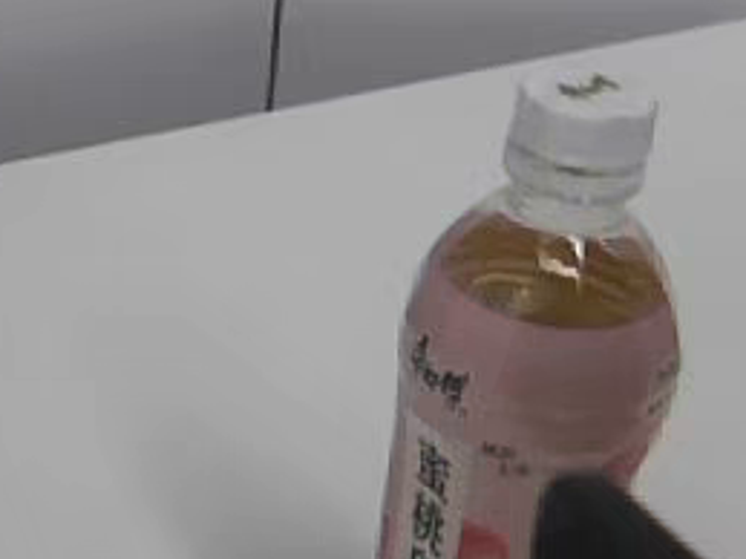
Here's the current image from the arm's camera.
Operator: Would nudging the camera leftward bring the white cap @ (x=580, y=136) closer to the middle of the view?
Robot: No.
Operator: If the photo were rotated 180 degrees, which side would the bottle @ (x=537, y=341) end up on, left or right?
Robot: Left.
